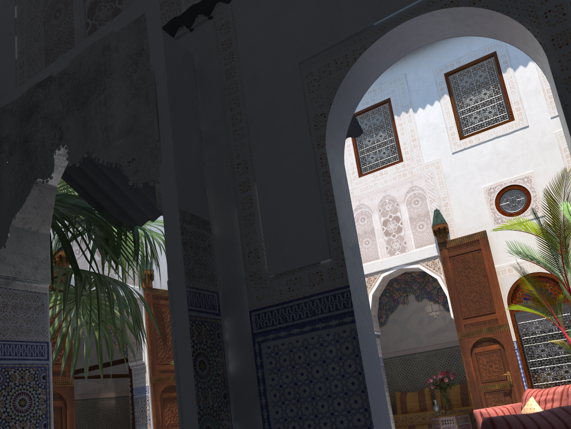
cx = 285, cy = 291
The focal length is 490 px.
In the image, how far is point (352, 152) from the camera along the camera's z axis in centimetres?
693

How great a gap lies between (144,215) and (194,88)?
4.21 ft

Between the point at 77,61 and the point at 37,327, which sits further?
the point at 37,327

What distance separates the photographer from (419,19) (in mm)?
1492

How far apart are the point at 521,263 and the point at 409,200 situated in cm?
160

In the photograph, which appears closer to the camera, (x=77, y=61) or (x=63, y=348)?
(x=77, y=61)

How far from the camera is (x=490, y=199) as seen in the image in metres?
5.88

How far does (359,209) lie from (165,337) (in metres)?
3.13

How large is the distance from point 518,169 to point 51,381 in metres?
5.49

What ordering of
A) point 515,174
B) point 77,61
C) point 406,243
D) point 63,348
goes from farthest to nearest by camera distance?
1. point 406,243
2. point 515,174
3. point 63,348
4. point 77,61

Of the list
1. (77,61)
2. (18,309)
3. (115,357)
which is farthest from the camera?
(115,357)

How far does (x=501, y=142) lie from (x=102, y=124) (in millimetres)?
5302

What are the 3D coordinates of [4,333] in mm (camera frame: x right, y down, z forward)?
(-1300, 191, 2261)

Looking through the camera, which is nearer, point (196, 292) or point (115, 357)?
point (196, 292)

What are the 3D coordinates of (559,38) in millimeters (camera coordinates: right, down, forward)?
(787, -728, 1405)

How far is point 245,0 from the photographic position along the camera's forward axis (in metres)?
2.04

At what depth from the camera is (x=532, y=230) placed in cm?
499

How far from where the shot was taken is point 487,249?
5.77 m

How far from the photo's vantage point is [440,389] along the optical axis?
6.81m

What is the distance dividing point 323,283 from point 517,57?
5.77 meters

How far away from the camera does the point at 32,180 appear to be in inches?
86.0

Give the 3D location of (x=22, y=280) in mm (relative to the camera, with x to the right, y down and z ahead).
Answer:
(-1271, -56, 2361)

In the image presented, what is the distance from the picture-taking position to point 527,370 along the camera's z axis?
5.49 metres
